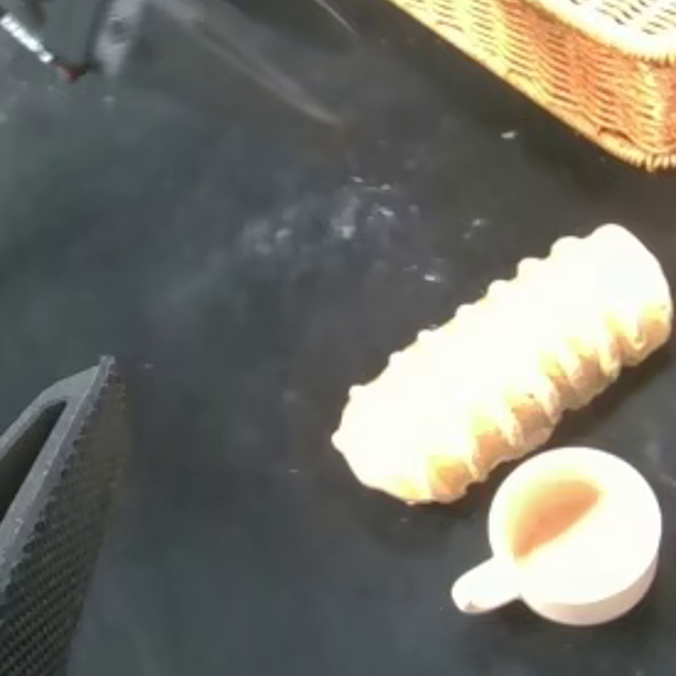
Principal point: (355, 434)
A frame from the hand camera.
Output the position of the ridged orange-and-white bread roll relative to the camera: x, y, z in m, axes x right, y down, z forward.
=> [0.043, -0.013, 0.308]
With axes x right, y down, z forward, give the vector in m that goes from the camera to the small cup.
=> [0.082, 0.030, 0.296]
